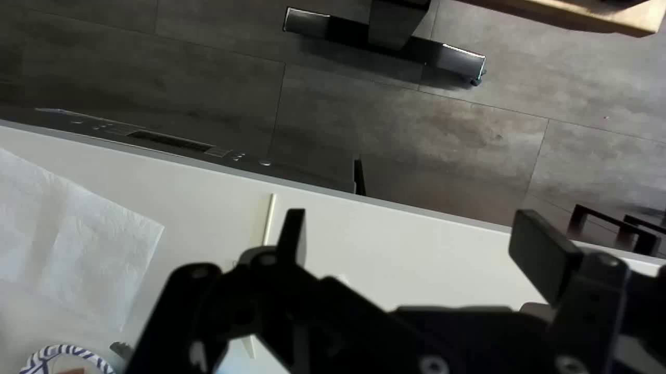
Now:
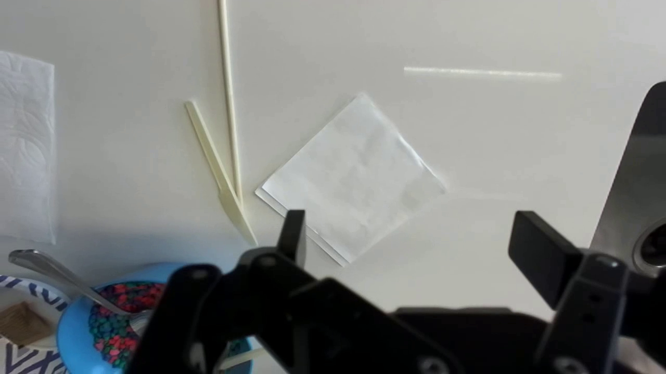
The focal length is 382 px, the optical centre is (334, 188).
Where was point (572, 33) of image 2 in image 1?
[471, 265]
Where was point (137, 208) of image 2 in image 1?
hidden
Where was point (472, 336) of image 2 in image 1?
on the gripper
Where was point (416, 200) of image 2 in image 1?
hidden
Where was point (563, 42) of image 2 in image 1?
[465, 269]
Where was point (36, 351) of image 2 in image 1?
out of view
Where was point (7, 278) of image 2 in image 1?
[85, 352]
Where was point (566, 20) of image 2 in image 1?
[467, 257]
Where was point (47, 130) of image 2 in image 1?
[145, 261]
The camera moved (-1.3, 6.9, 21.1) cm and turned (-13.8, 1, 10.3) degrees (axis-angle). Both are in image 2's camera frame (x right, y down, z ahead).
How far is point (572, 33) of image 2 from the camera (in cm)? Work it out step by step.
Match in image 1: (471, 265)
Lens distortion: small
Corrected for the turn = (471, 265) rotated by (13.8, -1, -10.3) degrees = (465, 148)
Parallax in y = 148 - 33 = 115 px
Pixels from centre = 148 - 188 = -40 px
Depth = (focal length · move down - pixels from centre · move ahead) / parallax = (382 · 6.9 - (-40) · 21.1) / 115 = (2635.8 - (-844)) / 115 = 3479.8 / 115 = 30.3 cm
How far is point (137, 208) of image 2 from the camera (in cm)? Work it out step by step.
Match in image 1: hidden, so can't triangulate
Estimated depth ≈ 36.4 cm
